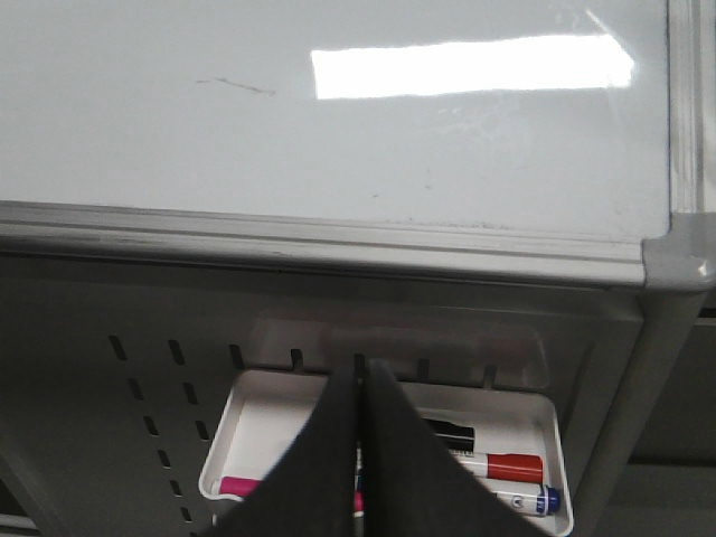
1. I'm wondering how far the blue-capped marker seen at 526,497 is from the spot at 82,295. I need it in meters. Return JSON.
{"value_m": 0.282}
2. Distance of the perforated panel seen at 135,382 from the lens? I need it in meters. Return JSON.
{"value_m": 0.382}
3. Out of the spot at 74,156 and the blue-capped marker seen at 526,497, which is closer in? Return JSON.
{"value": "spot at 74,156"}
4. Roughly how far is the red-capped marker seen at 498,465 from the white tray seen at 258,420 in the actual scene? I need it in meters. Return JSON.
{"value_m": 0.148}
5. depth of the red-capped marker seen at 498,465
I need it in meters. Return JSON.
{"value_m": 0.318}
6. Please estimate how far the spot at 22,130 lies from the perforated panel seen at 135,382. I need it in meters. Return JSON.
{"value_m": 0.195}
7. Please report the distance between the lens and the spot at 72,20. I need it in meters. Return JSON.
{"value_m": 0.257}
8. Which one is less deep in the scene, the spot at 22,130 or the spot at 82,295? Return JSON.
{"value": "spot at 22,130"}
